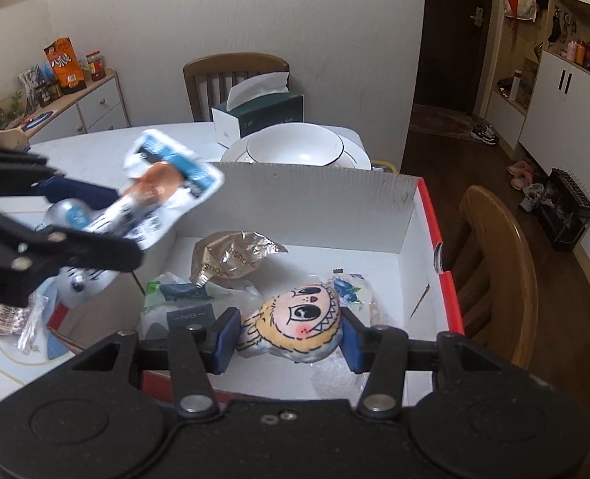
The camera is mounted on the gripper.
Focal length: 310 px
the box at 417,223 z-depth (mm): 279
farther from camera (pixel 104,401 vs the cartoon-face packet at 296,323): cartoon-face packet at 296,323
measured distance pixel 325,43 to the cartoon-face packet at 296,323 (mm): 1167
